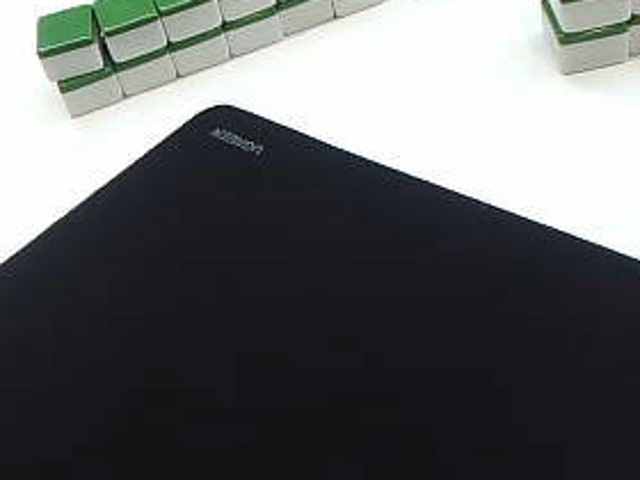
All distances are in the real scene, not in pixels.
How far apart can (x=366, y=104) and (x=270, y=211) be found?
93 millimetres

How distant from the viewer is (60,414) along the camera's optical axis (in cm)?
41.4

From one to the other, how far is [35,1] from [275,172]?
1.001ft

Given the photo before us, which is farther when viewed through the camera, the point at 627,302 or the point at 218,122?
the point at 218,122

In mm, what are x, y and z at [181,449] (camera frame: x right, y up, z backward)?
(-52, -78, -390)

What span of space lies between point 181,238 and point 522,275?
0.516 feet

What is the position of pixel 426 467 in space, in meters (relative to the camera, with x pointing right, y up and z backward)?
(0.036, -0.078, -0.363)

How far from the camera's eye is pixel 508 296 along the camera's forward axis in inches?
16.29

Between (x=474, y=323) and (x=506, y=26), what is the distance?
0.721 ft

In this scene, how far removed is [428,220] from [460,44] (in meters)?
0.14

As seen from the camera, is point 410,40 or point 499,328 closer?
point 499,328

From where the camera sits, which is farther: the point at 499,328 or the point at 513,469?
the point at 499,328

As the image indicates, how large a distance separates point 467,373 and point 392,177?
0.403 ft

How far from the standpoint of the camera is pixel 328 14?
60.4 cm

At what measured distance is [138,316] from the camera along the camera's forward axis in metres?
0.45

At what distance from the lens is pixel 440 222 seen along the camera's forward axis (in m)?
0.45

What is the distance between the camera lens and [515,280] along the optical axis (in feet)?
1.38

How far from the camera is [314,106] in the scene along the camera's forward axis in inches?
21.47

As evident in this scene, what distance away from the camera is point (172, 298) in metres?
0.45

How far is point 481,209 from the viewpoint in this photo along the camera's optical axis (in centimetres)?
45.4

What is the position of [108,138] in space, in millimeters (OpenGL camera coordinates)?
(-116, 56, -562)

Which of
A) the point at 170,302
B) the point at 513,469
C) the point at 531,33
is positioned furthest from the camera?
the point at 531,33

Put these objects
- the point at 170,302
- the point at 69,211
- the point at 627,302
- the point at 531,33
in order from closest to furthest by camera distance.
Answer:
the point at 627,302 → the point at 170,302 → the point at 69,211 → the point at 531,33
